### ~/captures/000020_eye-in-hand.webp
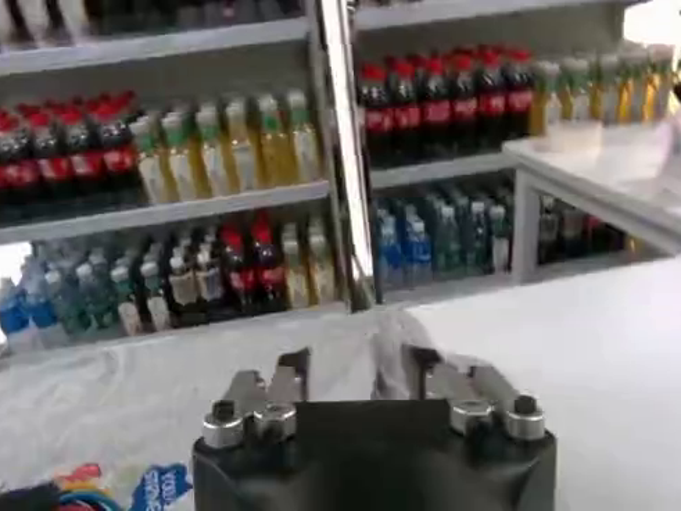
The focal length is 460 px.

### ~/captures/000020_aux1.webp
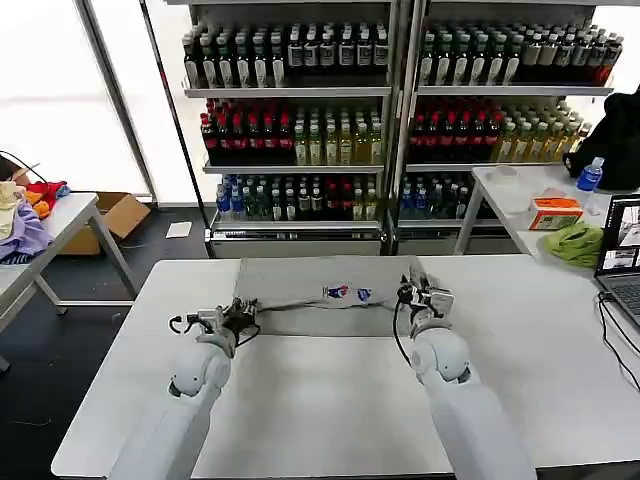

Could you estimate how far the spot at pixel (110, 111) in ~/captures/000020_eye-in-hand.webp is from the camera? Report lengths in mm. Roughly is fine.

roughly 1055 millimetres

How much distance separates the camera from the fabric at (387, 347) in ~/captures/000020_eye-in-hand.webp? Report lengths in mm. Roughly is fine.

roughly 358 millimetres

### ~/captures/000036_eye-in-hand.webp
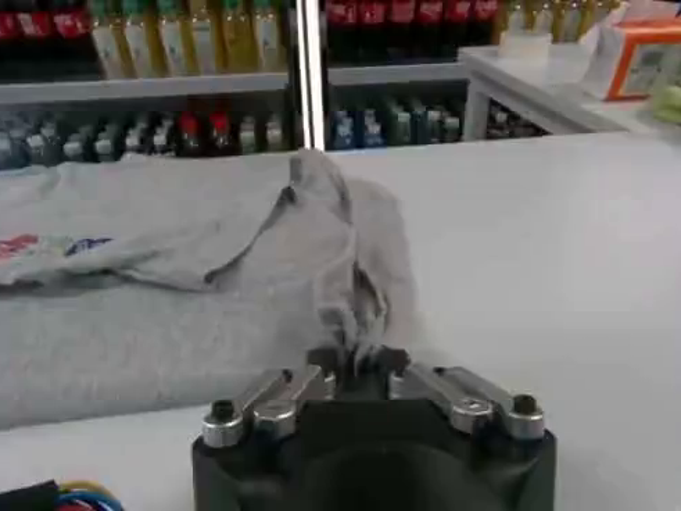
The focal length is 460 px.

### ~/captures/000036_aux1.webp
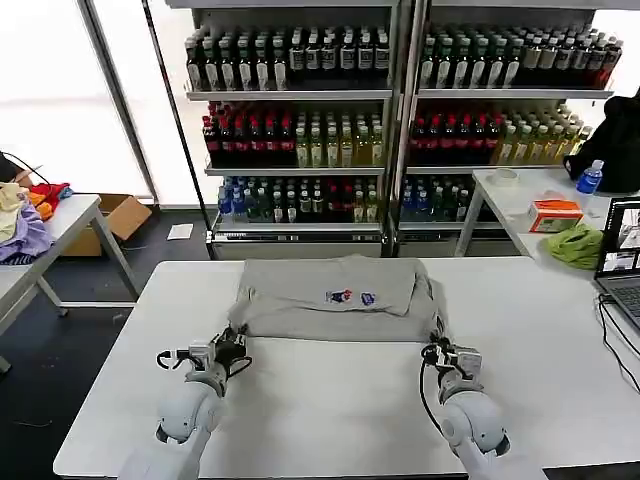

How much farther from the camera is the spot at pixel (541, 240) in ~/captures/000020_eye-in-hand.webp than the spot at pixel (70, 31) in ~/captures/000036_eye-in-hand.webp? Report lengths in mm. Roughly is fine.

205 millimetres

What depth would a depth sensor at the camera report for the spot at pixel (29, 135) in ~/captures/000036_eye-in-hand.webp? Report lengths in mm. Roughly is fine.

roughly 1131 millimetres

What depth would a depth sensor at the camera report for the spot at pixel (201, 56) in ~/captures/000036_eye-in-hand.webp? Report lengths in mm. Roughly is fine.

roughly 1086 millimetres

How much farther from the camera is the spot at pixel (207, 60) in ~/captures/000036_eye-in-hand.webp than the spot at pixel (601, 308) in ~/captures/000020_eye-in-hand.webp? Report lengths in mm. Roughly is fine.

717 millimetres

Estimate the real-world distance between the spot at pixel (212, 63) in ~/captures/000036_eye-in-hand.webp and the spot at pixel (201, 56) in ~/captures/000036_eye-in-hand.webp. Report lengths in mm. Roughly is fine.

roughly 29 millimetres

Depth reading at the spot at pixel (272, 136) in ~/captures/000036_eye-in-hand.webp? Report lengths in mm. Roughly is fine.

roughly 1209 millimetres

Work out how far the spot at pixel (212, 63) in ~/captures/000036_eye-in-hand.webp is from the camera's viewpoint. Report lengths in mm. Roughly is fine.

roughly 1102 millimetres

